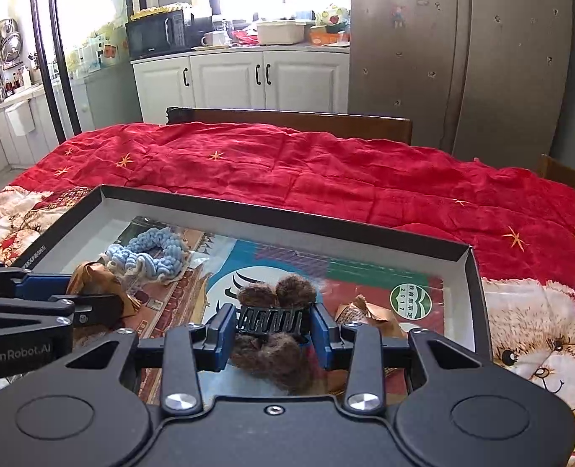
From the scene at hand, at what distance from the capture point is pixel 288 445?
0.147ft

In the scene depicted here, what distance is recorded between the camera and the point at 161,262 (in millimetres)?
202

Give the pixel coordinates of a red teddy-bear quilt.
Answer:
[317,172]

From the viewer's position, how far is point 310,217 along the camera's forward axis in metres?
0.22

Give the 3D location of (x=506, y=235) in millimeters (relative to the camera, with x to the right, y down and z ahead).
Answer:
(211, 1, 247)

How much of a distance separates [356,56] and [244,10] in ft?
3.87

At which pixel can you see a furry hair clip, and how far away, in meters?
[271,319], 0.138 meters

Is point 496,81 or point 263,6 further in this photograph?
point 263,6

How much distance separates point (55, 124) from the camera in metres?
1.32

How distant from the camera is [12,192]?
341 millimetres

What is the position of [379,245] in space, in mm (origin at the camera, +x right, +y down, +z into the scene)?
(63, 8, 210)

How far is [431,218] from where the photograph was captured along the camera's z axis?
277 millimetres

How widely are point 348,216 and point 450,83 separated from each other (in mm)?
1033

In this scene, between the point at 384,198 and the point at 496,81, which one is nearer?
the point at 384,198

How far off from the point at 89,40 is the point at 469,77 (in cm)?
206.9

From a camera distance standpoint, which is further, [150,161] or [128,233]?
[150,161]

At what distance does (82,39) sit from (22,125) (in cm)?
114.9

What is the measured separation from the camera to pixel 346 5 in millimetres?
1423

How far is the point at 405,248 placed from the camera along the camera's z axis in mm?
205
